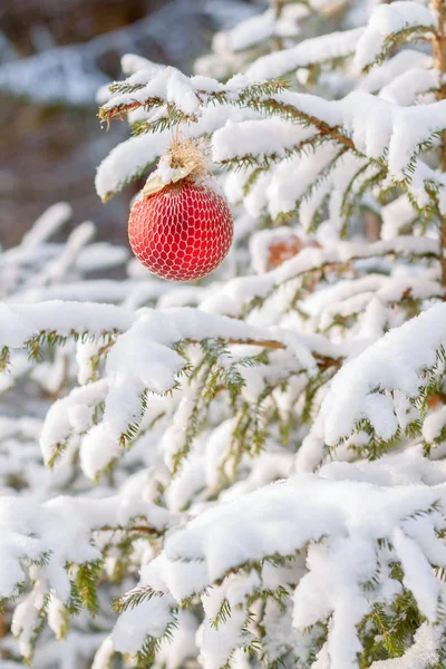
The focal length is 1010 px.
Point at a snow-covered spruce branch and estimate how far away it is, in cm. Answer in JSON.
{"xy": [310, 263], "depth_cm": 96.6}
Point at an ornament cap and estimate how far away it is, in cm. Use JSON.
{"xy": [173, 175], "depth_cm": 69.6}
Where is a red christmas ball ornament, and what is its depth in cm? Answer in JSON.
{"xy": [181, 228], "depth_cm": 69.0}
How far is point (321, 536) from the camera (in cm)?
65.7
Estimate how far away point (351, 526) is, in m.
0.656
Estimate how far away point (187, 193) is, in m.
0.698
